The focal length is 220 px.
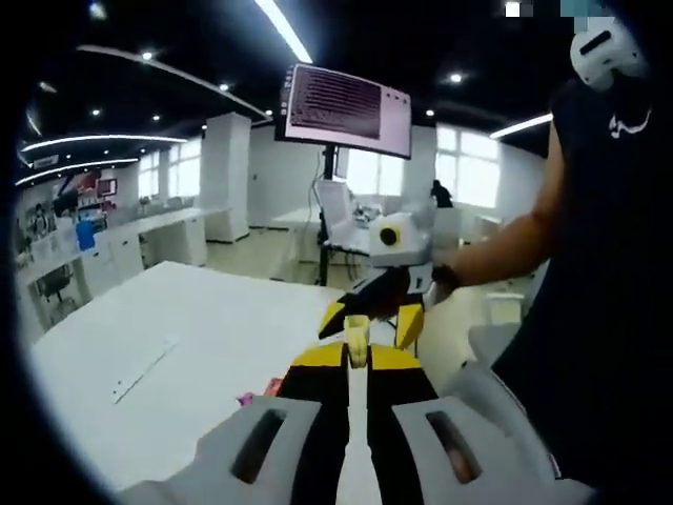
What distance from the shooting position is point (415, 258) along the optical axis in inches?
10.63

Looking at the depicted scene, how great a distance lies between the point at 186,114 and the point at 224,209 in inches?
92.60

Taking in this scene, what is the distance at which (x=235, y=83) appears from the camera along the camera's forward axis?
2.312m

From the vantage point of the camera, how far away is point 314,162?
4.159 meters

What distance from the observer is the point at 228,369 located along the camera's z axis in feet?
1.275

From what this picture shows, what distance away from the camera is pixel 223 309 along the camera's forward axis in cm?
61.0

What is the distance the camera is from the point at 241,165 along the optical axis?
3752mm

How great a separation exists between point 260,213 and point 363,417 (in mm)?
4766

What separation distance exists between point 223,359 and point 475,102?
4368 millimetres

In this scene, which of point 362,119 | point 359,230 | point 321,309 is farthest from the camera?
point 359,230

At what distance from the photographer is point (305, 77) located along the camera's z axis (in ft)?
2.073

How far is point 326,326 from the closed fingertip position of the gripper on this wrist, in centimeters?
11.1

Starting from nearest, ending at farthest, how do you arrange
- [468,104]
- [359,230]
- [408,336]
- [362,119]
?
1. [408,336]
2. [362,119]
3. [359,230]
4. [468,104]

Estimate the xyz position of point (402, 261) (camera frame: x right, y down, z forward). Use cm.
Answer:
(6.5, 1.4, 28.0)

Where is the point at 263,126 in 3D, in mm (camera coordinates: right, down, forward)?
(-1924, -2699, 4051)

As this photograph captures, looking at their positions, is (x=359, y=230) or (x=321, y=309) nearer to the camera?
(x=321, y=309)

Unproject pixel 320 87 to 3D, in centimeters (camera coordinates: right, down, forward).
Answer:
(-11.7, -61.2, 67.0)

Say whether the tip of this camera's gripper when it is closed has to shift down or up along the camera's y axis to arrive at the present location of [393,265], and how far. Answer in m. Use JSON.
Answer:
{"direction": "up", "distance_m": 0.030}

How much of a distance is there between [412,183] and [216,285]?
13.505 feet

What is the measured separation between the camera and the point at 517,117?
2698 millimetres

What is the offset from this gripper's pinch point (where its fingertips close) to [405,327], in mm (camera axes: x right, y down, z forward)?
(59, 30, 92)

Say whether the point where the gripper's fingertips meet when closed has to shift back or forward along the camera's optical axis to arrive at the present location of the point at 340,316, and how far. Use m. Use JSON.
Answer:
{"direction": "forward", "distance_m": 0.112}

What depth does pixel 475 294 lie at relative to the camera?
2.458 m

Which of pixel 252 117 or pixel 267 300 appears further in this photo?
pixel 252 117

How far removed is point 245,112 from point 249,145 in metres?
0.894

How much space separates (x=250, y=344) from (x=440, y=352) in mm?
1481

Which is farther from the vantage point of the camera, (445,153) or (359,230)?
(445,153)
